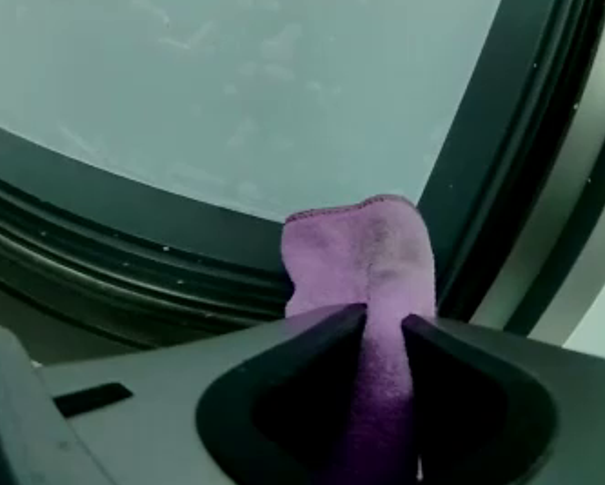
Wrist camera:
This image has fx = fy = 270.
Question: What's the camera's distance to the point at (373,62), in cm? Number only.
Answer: 13.1

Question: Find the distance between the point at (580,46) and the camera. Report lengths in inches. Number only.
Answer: 2.2

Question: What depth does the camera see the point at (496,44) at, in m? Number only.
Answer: 0.102

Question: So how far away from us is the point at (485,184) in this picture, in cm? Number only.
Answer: 11.3

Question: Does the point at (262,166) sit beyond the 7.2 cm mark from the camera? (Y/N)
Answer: Y

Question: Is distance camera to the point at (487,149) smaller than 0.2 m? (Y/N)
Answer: Y

